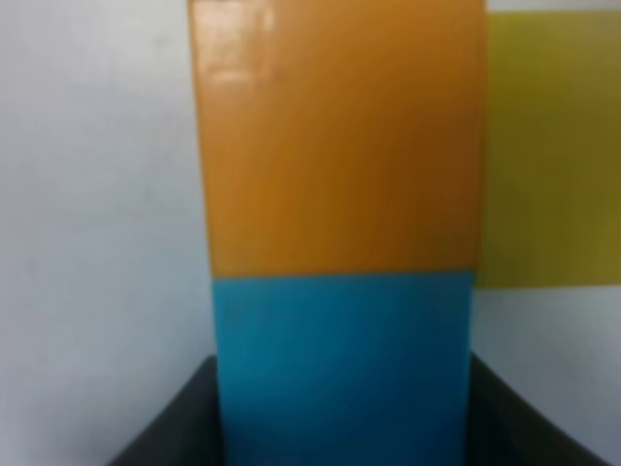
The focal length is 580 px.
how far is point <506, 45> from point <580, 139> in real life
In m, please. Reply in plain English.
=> Point <580, 139> and point <506, 45> are 0.024 meters apart.
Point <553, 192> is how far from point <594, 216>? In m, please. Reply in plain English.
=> The distance from point <594, 216> to point <553, 192> is 0.011 meters.
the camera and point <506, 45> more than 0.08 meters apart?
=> yes
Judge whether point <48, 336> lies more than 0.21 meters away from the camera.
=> no
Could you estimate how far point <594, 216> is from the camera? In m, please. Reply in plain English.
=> Point <594, 216> is at a depth of 0.123 meters.
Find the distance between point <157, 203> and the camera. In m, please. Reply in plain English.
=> Point <157, 203> is at a depth of 0.116 meters.
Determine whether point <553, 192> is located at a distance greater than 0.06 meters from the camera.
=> yes
